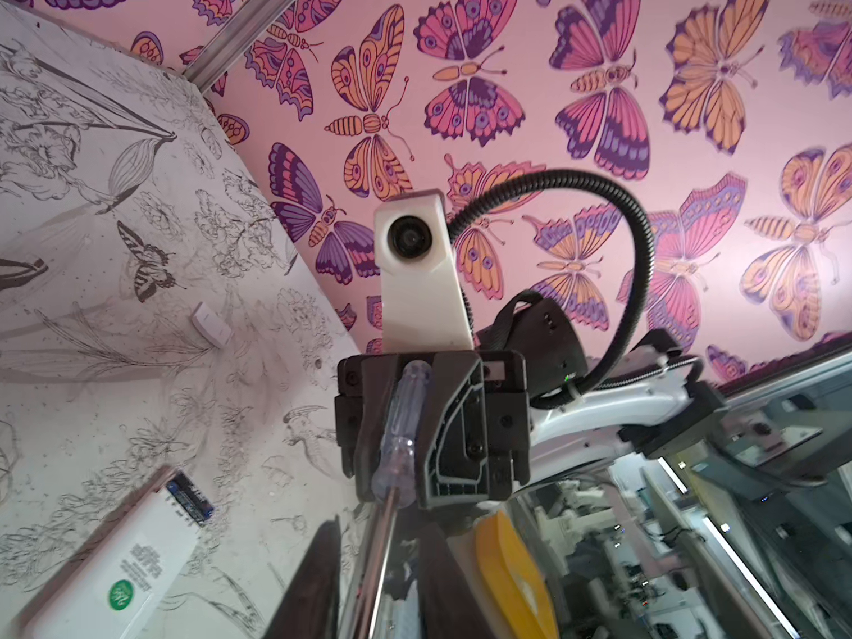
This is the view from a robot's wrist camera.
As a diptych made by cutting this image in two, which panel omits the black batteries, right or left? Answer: right
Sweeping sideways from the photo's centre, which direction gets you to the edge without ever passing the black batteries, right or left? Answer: right
